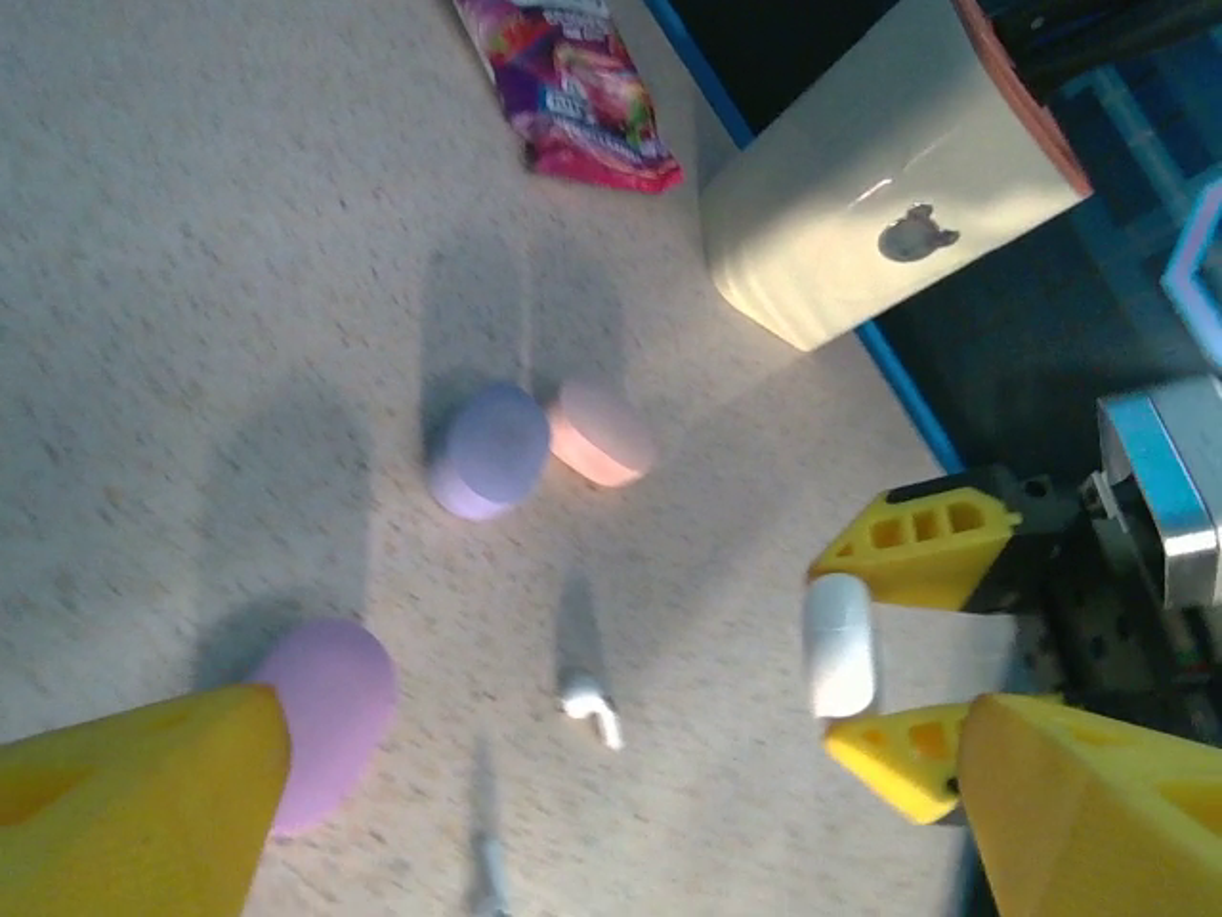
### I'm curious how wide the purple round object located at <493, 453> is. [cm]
~4.1 cm.

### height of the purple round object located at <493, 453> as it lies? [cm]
~2.6 cm.

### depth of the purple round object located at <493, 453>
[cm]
~28.5 cm.

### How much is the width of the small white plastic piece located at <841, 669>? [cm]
~2.0 cm.

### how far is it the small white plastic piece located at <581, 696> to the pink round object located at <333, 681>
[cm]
~10.3 cm.

